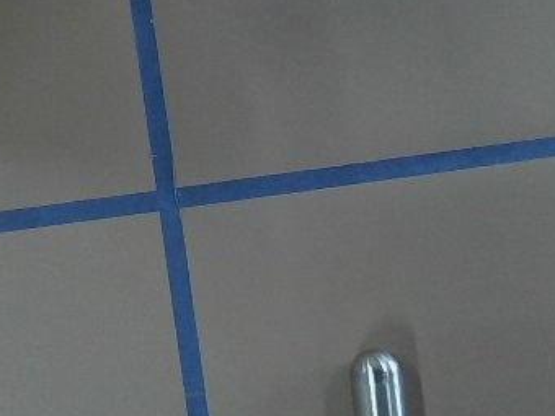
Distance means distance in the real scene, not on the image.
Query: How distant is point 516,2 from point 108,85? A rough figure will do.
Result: They're about 20 cm apart.
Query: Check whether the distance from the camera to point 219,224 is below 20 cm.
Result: no
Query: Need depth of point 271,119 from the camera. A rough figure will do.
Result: It's 36 cm away.
